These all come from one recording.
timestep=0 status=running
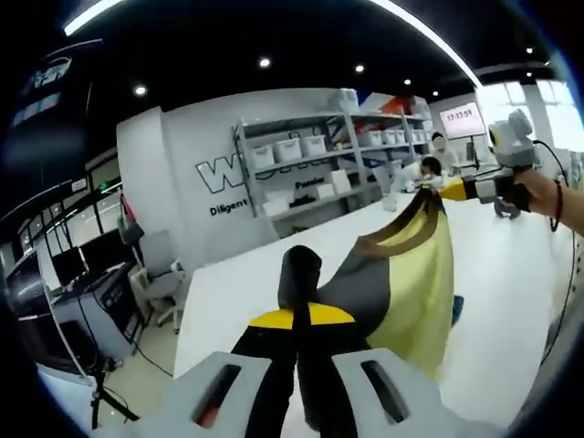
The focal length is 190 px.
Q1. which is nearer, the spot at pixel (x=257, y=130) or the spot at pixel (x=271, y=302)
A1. The spot at pixel (x=271, y=302)

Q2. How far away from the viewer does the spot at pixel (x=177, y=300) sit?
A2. Approximately 5.6 ft

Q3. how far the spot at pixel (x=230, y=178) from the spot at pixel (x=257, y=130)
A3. Approximately 2.4 ft

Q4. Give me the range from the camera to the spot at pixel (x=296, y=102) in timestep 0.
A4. Approximately 9.1 ft

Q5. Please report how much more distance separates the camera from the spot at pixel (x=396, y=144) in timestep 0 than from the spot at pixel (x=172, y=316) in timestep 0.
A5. Approximately 3.7 ft

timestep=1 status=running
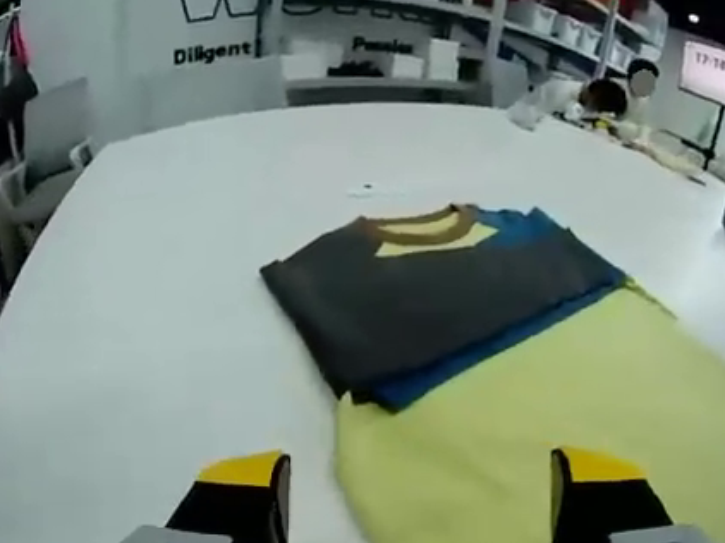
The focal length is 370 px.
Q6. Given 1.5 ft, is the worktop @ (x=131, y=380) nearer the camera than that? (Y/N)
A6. Y

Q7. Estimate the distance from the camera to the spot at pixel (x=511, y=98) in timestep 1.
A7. Approximately 6.8 ft

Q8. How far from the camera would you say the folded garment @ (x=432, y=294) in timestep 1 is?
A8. Approximately 0.9 ft

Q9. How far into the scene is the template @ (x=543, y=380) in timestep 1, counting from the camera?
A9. Approximately 0.7 ft

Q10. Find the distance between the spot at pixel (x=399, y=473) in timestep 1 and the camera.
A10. Approximately 0.6 ft

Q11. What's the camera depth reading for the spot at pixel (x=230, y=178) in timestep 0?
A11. Approximately 8.2 ft

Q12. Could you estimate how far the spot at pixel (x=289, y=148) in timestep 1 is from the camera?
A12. Approximately 2.0 ft

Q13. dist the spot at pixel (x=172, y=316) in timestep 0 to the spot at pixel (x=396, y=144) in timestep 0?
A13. Approximately 13.4 ft

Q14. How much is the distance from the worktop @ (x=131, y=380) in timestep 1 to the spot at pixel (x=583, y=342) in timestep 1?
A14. Approximately 1.1 ft

